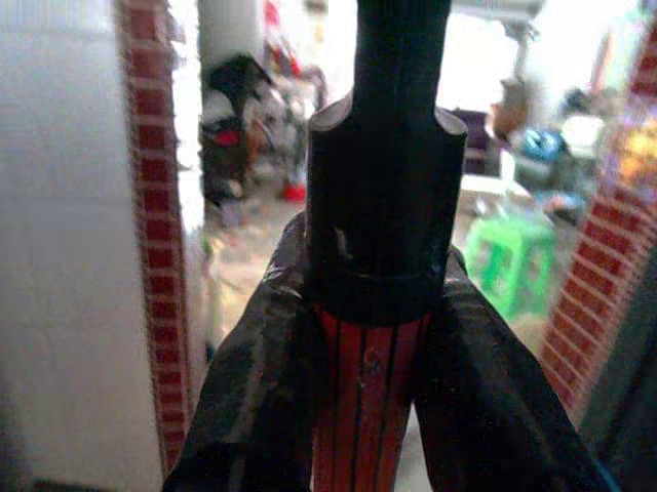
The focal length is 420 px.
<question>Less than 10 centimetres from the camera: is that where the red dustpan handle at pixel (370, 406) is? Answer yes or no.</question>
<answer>yes</answer>
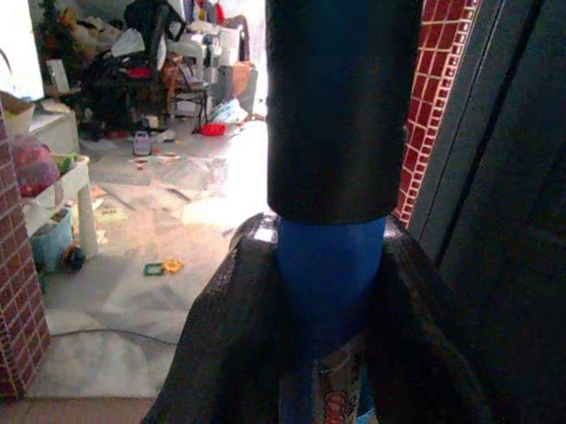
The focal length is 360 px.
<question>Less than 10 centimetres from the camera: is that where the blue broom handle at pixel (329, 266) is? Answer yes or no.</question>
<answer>yes</answer>
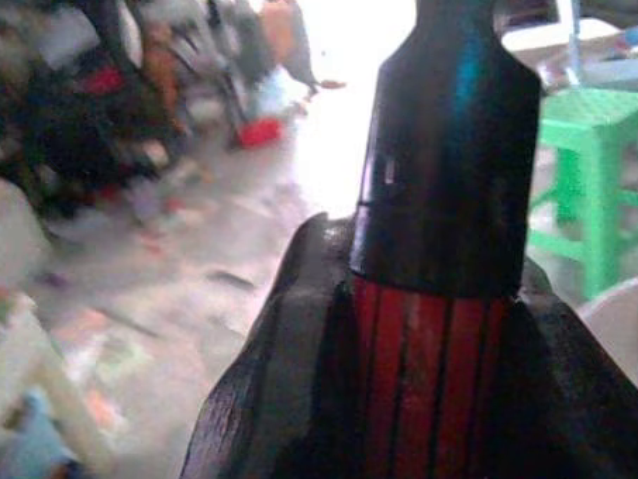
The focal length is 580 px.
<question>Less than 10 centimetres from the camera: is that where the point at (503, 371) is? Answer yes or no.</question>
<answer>yes</answer>
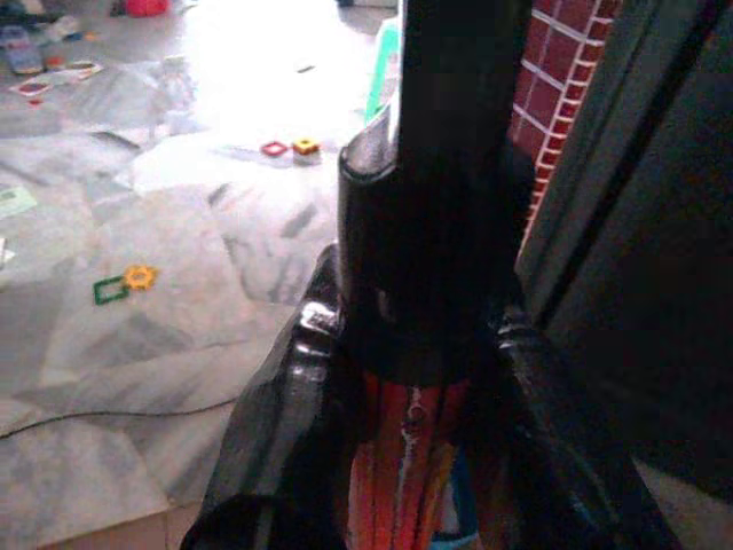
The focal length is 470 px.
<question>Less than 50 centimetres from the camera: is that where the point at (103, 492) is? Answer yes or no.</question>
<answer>no</answer>
